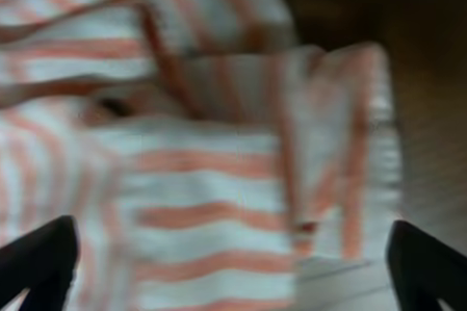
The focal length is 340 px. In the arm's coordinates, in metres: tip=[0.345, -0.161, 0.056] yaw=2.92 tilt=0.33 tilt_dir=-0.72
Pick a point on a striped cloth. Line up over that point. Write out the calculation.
Striped cloth: pixel (223, 179)
Where the gripper would land: (275, 161)
Gap right in the image ~ -0.019 m
Gap up in the image ~ -0.002 m
Image right, in the arm's axes = (cos(yaw), sin(yaw)) = (cos(2.92), sin(2.92)) = (-0.976, 0.220)
Image up, in the arm's axes = (-sin(yaw), cos(yaw)) = (-0.220, -0.976)
Move = gap right * image right + gap up * image up = -0.019 * (-0.976, 0.220) + (-0.002) * (-0.220, -0.976) = (0.019, -0.002) m
New position = tip + move = (0.345, -0.161) + (0.019, -0.002) = (0.364, -0.163) m
Length of the move = sqrt(0.019**2 + (-0.002)**2) = 0.019 m
Already lined up (within 0.02 m)? 0.019 < 0.02, so yes
